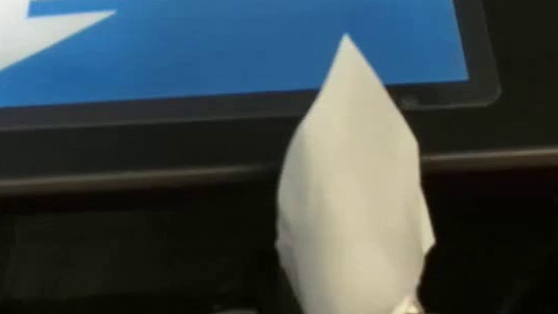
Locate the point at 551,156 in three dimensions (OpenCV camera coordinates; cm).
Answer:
(6.4, 0.0, 19.6)

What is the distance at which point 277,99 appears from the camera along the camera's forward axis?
0.666 ft

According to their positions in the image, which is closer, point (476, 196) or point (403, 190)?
point (403, 190)

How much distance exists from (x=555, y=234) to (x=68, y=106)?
0.185 m

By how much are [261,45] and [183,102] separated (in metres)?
0.028

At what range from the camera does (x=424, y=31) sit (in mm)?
213

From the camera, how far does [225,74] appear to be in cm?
20.8

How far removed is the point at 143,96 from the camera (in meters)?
0.204

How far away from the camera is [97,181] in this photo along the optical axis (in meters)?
0.192

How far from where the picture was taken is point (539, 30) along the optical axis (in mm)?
213

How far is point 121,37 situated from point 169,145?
0.040 m

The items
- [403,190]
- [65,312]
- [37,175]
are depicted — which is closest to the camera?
[403,190]

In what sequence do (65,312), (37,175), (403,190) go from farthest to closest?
(65,312)
(37,175)
(403,190)

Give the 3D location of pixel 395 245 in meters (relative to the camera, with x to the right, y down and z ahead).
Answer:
(0.019, 0.015, 0.128)

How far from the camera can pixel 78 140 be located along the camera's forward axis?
7.78 inches

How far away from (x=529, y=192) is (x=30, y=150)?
0.131 m

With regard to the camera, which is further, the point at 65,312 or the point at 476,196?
the point at 65,312

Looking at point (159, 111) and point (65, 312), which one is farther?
point (65, 312)

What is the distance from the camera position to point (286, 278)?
152 mm

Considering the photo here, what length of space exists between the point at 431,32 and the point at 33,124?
0.110m

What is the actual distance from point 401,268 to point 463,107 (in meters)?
0.083

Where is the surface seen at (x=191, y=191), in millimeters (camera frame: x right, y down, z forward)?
(-23, 9, 195)

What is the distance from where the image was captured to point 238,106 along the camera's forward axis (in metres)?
0.202
